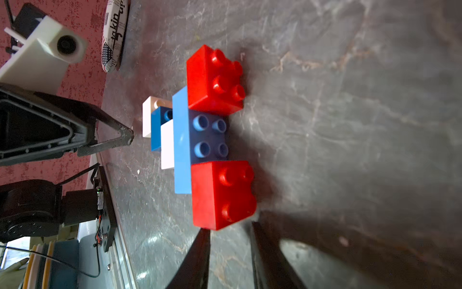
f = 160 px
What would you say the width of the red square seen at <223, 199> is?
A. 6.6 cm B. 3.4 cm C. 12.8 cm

B. 3.4 cm

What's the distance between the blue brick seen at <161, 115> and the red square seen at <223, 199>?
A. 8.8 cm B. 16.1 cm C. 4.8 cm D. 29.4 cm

A. 8.8 cm

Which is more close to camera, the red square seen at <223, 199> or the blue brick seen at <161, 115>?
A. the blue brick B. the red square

B. the red square

